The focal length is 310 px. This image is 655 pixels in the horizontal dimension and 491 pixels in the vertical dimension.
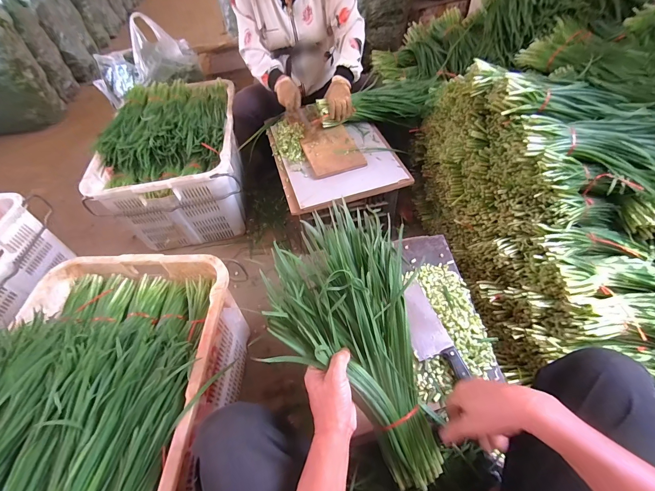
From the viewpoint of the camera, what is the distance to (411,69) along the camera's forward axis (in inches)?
54.59

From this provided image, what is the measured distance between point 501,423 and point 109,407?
629 millimetres

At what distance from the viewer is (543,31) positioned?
103.9 centimetres

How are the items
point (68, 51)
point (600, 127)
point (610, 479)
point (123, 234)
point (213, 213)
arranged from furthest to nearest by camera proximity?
point (68, 51) → point (123, 234) → point (213, 213) → point (600, 127) → point (610, 479)

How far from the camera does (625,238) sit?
74.8cm

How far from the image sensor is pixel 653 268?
720mm

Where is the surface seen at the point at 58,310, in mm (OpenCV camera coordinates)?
(-646, 157, 740)

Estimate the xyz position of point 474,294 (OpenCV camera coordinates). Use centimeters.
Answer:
(40.2, 13.4, 84.4)

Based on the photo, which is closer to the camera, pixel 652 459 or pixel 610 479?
pixel 610 479

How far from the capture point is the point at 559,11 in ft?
3.301

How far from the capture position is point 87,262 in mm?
762

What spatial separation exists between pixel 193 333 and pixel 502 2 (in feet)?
5.066

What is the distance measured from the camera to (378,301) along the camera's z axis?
496 mm

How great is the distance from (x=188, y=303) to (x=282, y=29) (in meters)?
0.933

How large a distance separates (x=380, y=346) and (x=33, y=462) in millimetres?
586

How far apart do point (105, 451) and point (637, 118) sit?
51.88 inches

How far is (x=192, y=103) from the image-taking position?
1.188 meters

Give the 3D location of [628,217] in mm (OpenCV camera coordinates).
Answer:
(742, -69, 759)

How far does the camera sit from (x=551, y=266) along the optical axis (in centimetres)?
70.6

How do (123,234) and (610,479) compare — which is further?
(123,234)

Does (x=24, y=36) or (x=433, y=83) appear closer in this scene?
(x=433, y=83)

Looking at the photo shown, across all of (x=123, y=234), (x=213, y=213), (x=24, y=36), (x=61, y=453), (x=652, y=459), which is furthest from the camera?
(x=24, y=36)

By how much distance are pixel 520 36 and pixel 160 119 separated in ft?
4.300
